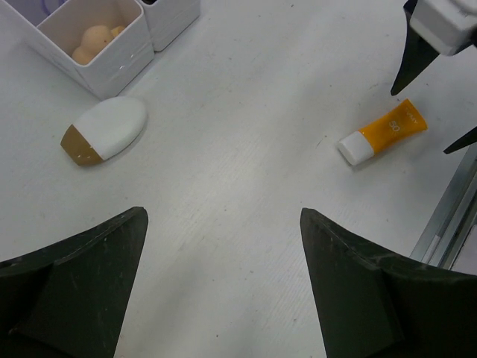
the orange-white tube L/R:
right
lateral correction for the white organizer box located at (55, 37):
left
